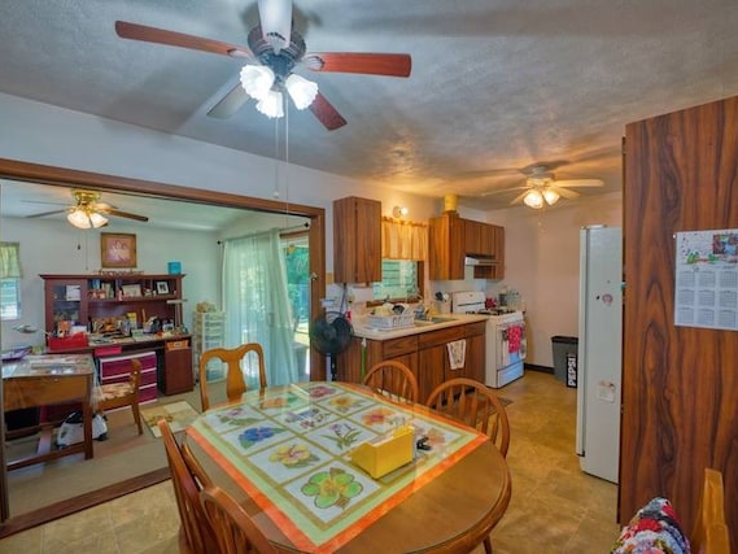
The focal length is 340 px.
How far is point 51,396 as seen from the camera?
2641 mm

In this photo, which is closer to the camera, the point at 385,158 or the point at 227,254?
the point at 385,158

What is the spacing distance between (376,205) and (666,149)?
228cm

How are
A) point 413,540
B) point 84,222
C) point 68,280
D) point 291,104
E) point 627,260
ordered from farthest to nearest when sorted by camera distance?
point 68,280
point 84,222
point 291,104
point 627,260
point 413,540

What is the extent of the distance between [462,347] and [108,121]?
3607 mm

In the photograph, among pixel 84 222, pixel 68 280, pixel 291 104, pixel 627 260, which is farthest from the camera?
pixel 68 280

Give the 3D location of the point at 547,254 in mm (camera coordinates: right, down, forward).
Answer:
(2552, -315, 4829)

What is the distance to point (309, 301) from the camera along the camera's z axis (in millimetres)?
3346

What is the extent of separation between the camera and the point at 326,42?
58.1 inches

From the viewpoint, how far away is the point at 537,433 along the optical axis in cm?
300

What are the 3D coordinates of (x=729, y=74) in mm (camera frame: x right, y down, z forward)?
(1792, -1005, 1675)

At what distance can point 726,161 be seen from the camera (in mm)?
1321

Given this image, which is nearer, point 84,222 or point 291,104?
point 291,104

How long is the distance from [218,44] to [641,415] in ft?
7.47

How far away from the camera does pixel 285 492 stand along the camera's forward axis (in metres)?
1.10

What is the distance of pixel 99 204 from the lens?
359 cm

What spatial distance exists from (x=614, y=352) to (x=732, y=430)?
40.2 inches

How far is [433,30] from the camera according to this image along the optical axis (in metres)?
1.38

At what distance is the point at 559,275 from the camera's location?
4735mm

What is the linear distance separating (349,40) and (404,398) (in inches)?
71.5

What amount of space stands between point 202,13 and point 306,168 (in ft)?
6.15

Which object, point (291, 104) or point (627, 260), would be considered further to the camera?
point (291, 104)

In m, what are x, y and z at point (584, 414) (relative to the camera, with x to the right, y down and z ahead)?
(1.57, 1.00, 2.46)
